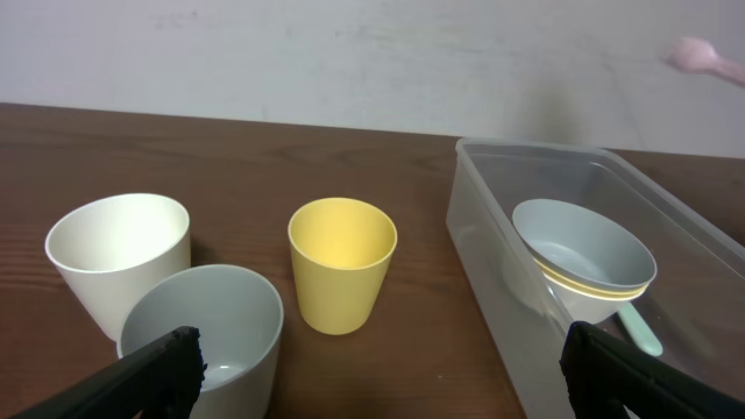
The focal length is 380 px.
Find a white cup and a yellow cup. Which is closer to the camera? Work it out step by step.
White cup: at (118, 246), depth ~ 26.6 cm
Yellow cup: at (342, 233), depth ~ 30.1 cm
Comparison: 26.6 < 30.1
Closer to the camera: white cup
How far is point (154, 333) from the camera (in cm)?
20.4
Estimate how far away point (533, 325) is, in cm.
23.4
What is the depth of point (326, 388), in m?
0.256
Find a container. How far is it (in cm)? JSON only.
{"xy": [689, 306], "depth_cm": 30.9}
